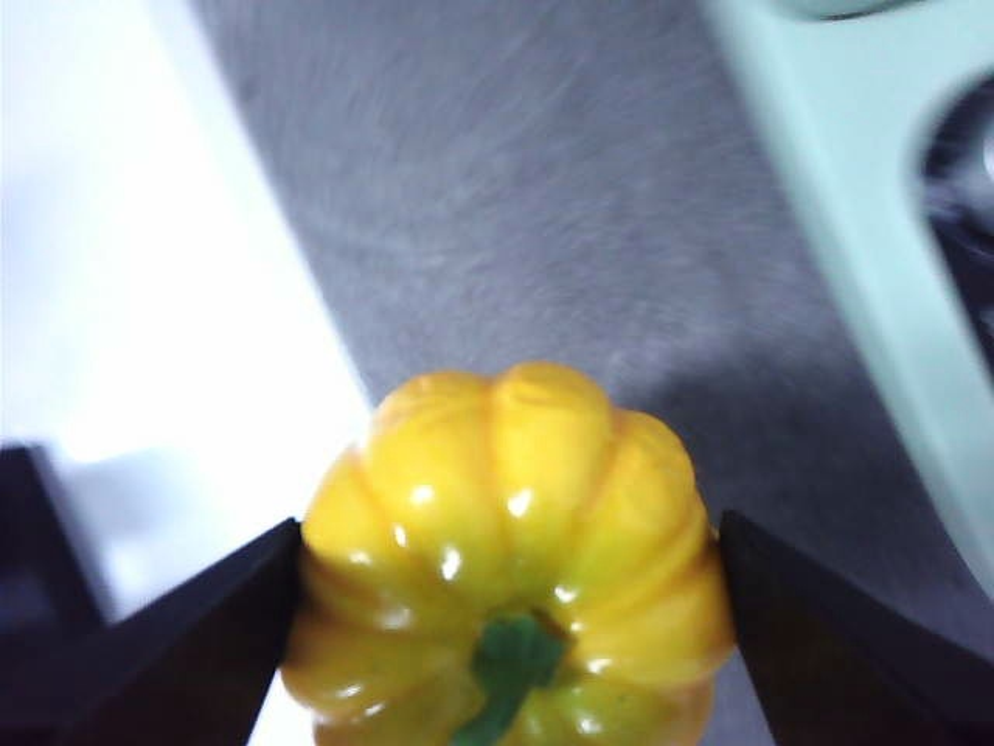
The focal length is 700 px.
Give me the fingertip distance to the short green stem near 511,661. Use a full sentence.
The gap between the jaw tips and the short green stem near 511,661 is about 2.7cm.
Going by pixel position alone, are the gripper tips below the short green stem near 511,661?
No.
